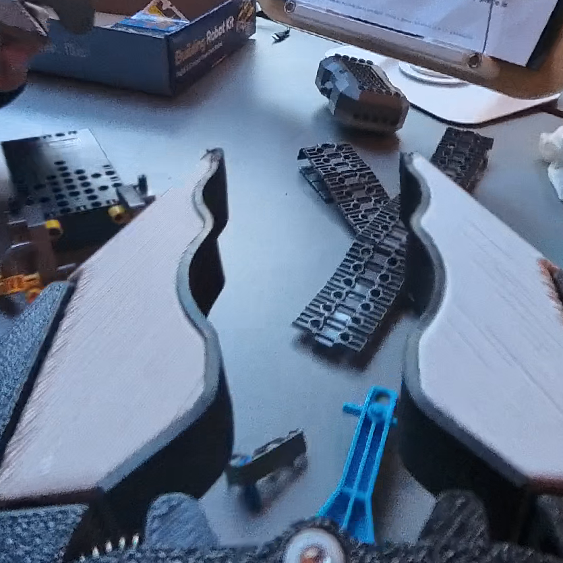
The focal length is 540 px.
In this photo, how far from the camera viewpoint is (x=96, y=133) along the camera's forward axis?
43.0 centimetres

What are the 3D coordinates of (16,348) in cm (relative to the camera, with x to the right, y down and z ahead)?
(-3.8, 0.9, 8.4)

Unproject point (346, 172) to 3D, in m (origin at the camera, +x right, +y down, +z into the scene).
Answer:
(0.046, -0.076, 0.364)

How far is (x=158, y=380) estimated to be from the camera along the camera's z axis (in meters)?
0.078

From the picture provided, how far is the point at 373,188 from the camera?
35.8cm

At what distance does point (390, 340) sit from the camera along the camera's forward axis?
0.271m

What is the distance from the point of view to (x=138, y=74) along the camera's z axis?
48.2cm

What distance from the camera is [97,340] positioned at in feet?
0.276

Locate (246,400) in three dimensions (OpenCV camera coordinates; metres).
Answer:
(-0.014, 0.049, 0.243)

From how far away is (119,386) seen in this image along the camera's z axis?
0.077 m

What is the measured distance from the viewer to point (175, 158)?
1.332 ft

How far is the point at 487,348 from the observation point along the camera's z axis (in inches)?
3.14
